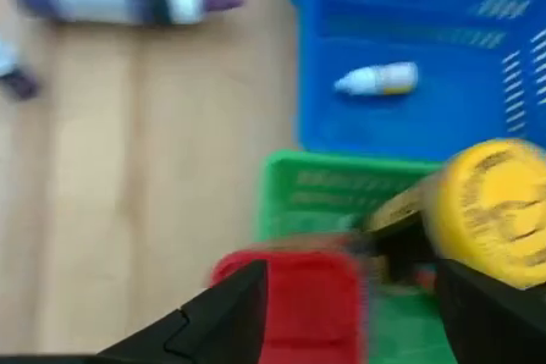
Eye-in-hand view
1. How must the small white bottle at (374, 78) translate in the camera frame (left/right, up/down, forward/back) to arrive where the yellow-lidded jar at (509, 214) is?
a: 2 cm left, 8 cm down, 12 cm back
b: 2 cm right, 8 cm down, 12 cm back
c: 2 cm left, 8 cm up, 12 cm back
d: 2 cm right, 8 cm up, 12 cm back
b: 2 cm right, 8 cm down, 12 cm back
2. Is the small white bottle small enough across to fit between gripper fingers set to 4 cm?
a: Yes
b: No
a: Yes
